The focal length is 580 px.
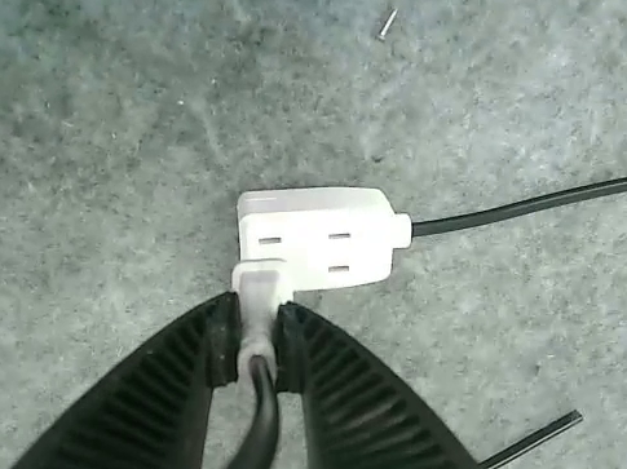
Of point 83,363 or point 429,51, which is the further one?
point 83,363

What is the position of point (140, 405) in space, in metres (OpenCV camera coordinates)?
(-0.028, 0.028, 0.095)

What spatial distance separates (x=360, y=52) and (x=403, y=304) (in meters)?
0.096

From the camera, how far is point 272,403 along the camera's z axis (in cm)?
11.3

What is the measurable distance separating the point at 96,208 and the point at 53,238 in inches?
0.70

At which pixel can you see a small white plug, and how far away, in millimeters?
[259, 284], 147 millimeters

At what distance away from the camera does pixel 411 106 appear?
0.188 m

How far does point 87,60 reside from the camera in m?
0.167

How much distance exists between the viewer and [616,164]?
0.210m

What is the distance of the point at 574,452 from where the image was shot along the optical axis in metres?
0.276

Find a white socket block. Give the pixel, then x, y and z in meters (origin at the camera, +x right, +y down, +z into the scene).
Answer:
[319, 239], at (0.002, 0.002, 0.182)

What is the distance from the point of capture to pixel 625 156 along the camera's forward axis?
0.687 ft

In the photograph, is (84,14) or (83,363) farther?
(83,363)

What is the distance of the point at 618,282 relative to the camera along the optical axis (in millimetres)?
234

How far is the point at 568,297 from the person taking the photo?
0.234 m

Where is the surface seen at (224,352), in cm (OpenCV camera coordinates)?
(-1.9, 2.5, 12.2)

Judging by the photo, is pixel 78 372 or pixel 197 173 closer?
pixel 197 173

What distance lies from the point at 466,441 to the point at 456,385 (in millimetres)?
34

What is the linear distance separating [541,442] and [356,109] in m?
0.179
